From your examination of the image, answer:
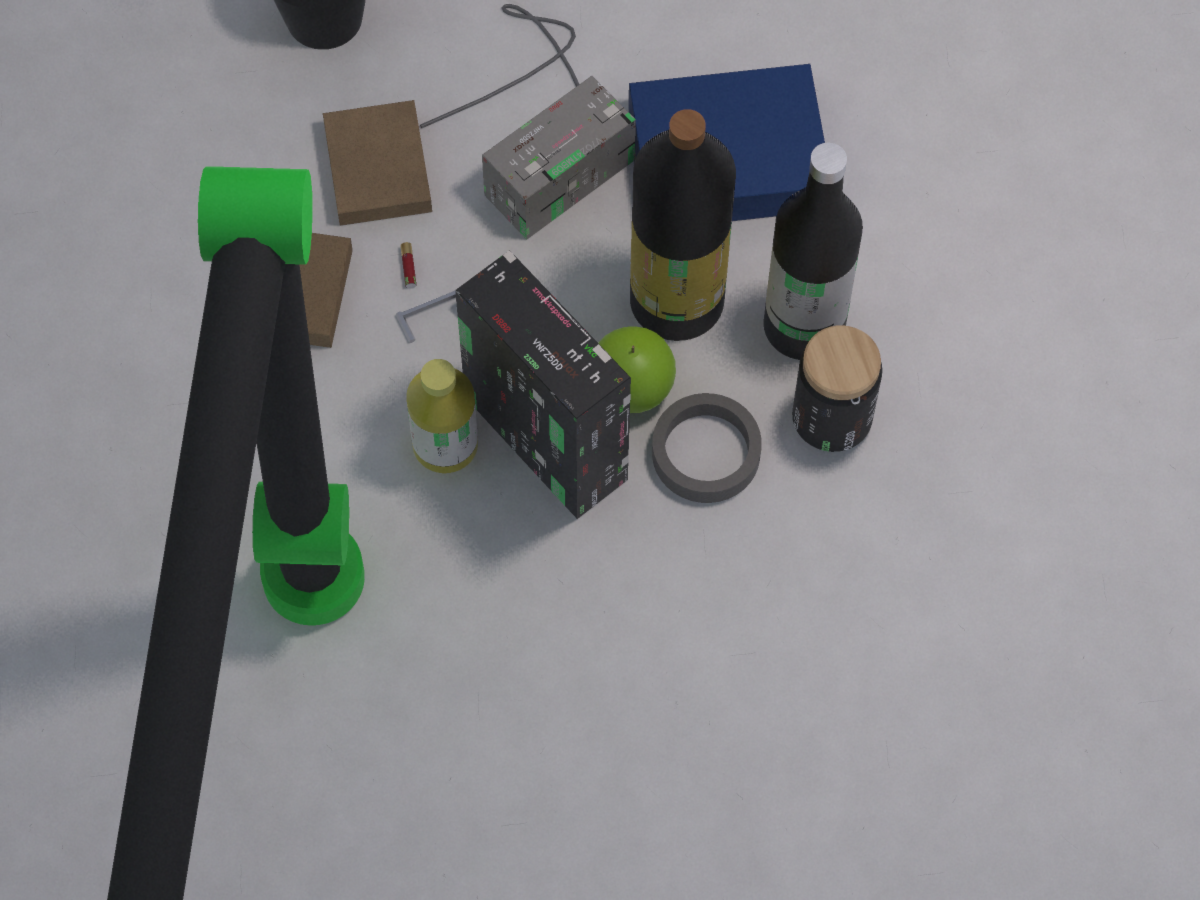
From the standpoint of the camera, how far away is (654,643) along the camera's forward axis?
2.56m

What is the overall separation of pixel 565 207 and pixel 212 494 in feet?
2.50

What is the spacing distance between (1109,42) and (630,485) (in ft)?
2.17

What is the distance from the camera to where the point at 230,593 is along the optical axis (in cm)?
207.5

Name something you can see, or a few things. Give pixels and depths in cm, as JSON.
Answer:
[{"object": "box", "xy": [325, 285], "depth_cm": 268.0}]

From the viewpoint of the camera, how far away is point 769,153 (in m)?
2.72

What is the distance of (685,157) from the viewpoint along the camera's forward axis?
2.44 metres

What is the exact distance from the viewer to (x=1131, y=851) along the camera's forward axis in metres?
2.48

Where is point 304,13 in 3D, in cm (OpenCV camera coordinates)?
(-27.7, -40.9, 273.5)

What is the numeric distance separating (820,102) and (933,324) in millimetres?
257

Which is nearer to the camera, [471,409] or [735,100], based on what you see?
[471,409]

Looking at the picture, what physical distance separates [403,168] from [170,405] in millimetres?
314

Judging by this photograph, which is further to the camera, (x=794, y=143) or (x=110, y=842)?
(x=794, y=143)

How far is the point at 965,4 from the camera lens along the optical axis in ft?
9.32

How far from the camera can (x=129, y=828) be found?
2037mm

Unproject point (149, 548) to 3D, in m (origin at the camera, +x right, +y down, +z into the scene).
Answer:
(-0.401, 0.088, 2.598)

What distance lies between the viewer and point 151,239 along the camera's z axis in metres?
2.73
